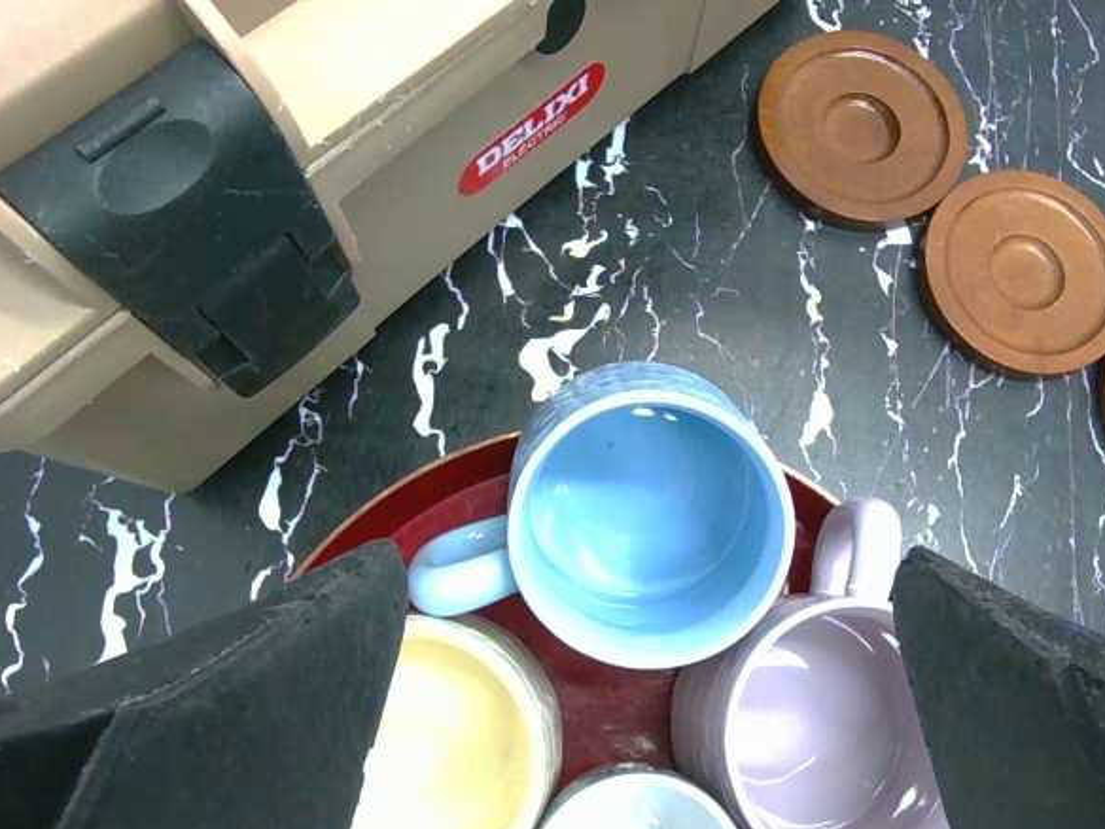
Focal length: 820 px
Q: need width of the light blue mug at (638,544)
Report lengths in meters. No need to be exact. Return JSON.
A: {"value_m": 0.09}
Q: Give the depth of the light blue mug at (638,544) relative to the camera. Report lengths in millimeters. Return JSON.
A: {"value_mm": 324}
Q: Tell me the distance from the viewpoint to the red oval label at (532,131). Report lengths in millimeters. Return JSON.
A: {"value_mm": 318}
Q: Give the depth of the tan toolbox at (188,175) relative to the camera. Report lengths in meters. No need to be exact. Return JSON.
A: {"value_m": 0.17}
